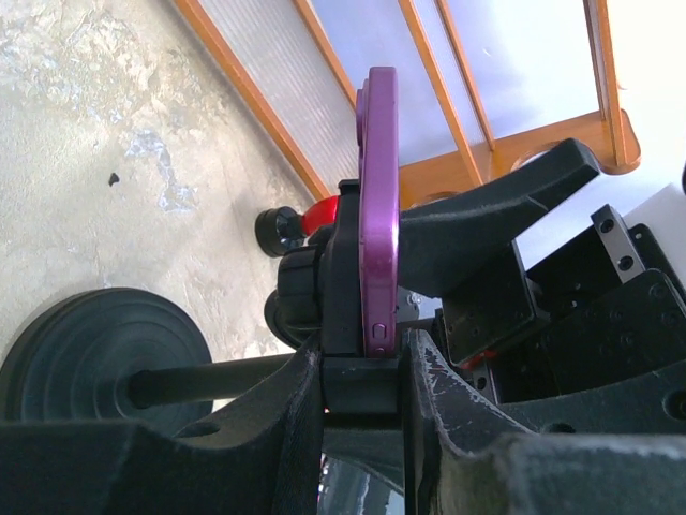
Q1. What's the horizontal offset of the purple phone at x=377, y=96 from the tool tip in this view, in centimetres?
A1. right by 0.3

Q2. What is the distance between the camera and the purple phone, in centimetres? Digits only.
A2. 11.0

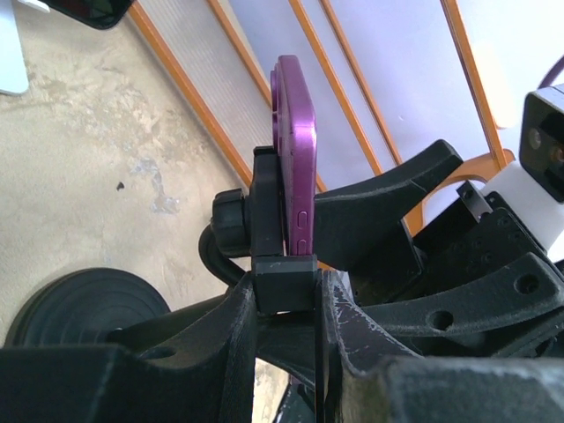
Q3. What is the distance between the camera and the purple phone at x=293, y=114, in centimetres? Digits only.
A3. 10.7

